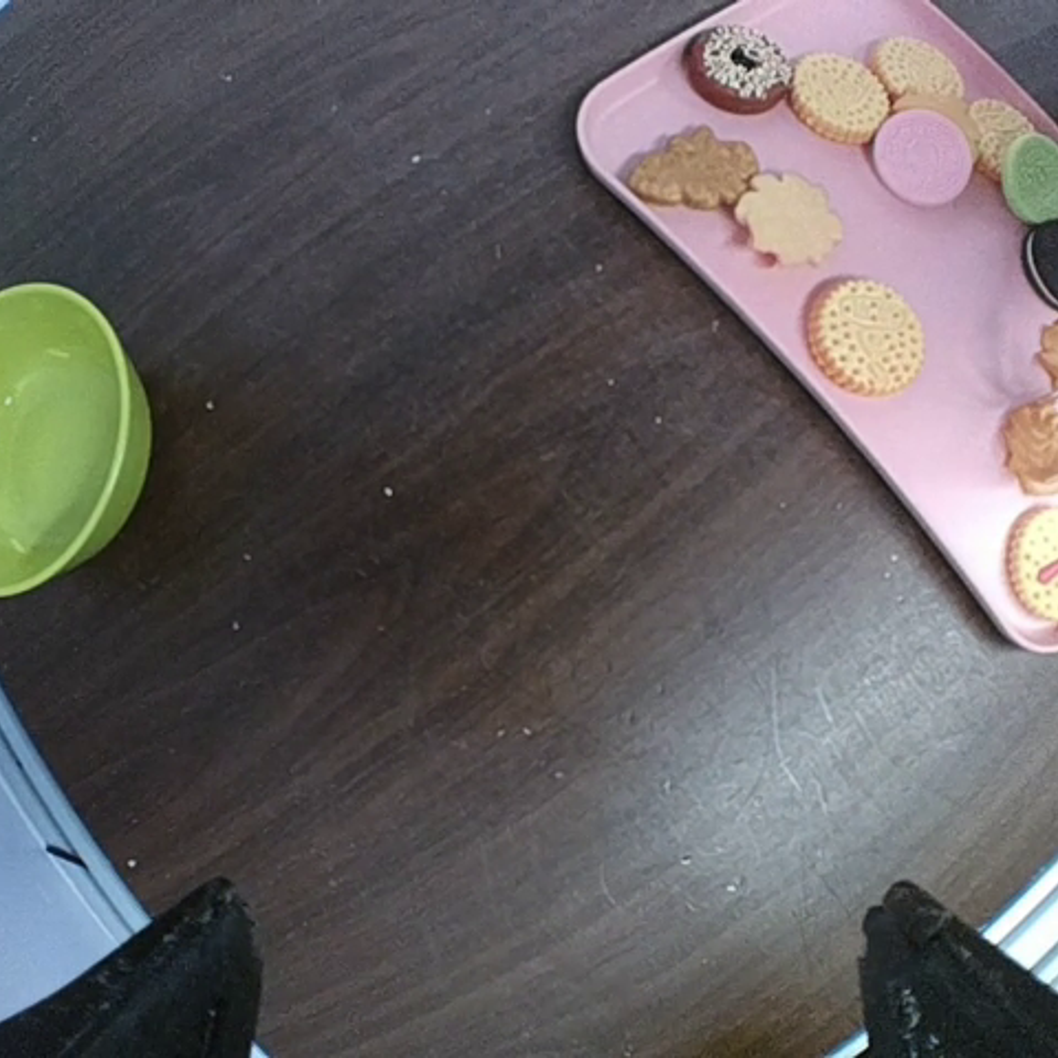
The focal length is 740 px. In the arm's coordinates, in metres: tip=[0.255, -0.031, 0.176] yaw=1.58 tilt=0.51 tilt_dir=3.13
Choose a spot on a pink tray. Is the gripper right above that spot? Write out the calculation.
Pink tray: at (933, 441)
Going straight down, the gripper lands at: (554, 739)
Gap right in the image: about 0.151 m
Gap up in the image: about 0.114 m
Image right, in the arm's axes = (cos(yaw), sin(yaw)) = (cos(1.58), sin(1.58)) = (-0.009, 1.000)
Image up, in the arm's axes = (-sin(yaw), cos(yaw)) = (-1.000, -0.009)
Move = gap right * image right + gap up * image up = 0.151 * (-0.009, 1.000) + 0.114 * (-1.000, -0.009) = (-0.115, 0.150) m
New position = tip + move = (0.255, -0.031) + (-0.115, 0.150) = (0.140, 0.119) m
Length of the move = sqrt((-0.115)^2 + 0.150^2) = 0.189 m
Lined up (within 0.02 m)? 0.189 >= 0.02, so no
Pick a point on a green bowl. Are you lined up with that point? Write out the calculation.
Green bowl: at (27, 430)
Going straight down, the gripper lands at: (554, 739)
Gap right in the image: about -0.217 m
Gap up in the image: about 0.114 m
Image right, in the arm's axes = (cos(yaw), sin(yaw)) = (cos(1.58), sin(1.58)) = (-0.009, 1.000)
Image up, in the arm's axes = (-sin(yaw), cos(yaw)) = (-1.000, -0.009)
Move = gap right * image right + gap up * image up = -0.217 * (-0.009, 1.000) + 0.114 * (-1.000, -0.009) = (-0.112, -0.218) m
New position = tip + move = (0.255, -0.031) + (-0.112, -0.218) = (0.143, -0.249) m
Length of the move = sqrt((-0.112)^2 + (-0.218)^2) = 0.245 m
Lined up (within 0.02 m)? 0.245 >= 0.02, so no
